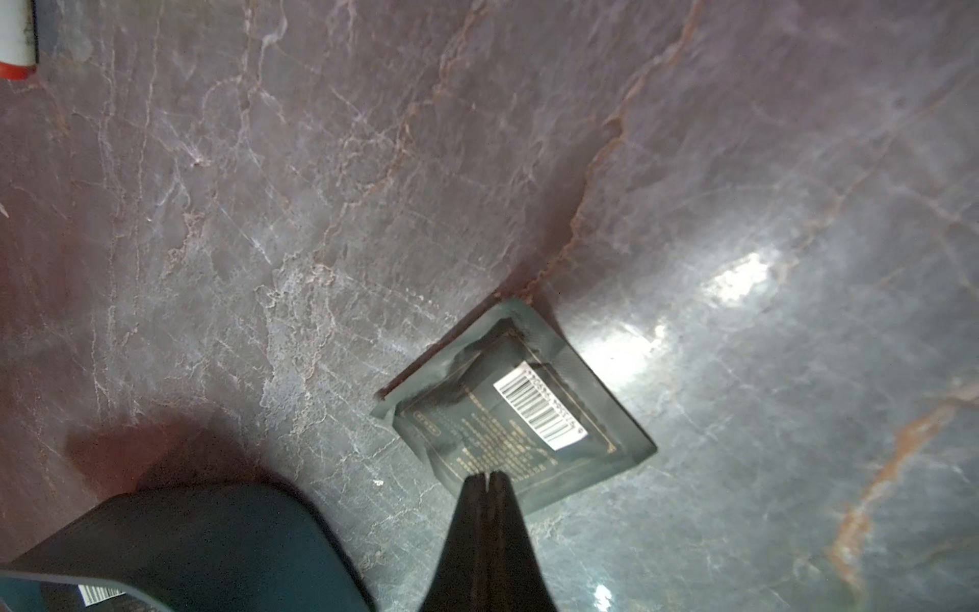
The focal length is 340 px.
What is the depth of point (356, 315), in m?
0.145
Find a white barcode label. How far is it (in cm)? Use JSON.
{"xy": [521, 387], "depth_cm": 12.9}
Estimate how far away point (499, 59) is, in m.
0.098
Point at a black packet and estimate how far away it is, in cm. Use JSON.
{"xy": [467, 432], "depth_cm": 14.7}
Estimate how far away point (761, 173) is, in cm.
9.0
